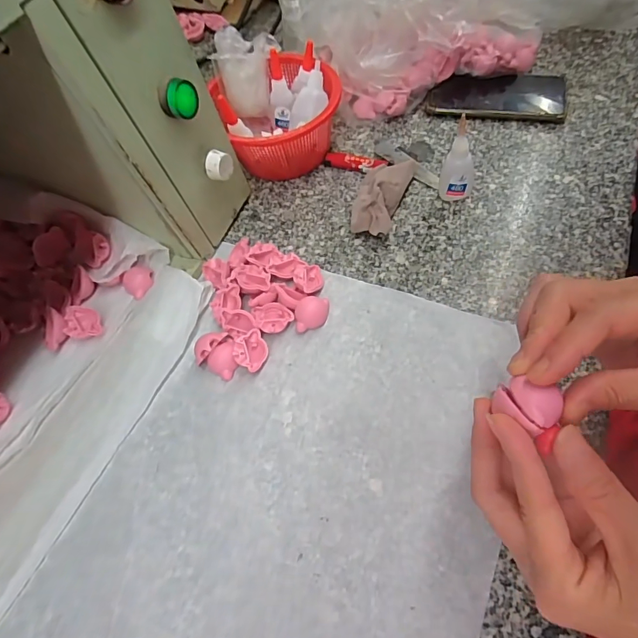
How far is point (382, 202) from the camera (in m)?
0.41
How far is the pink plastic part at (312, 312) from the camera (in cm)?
37.7
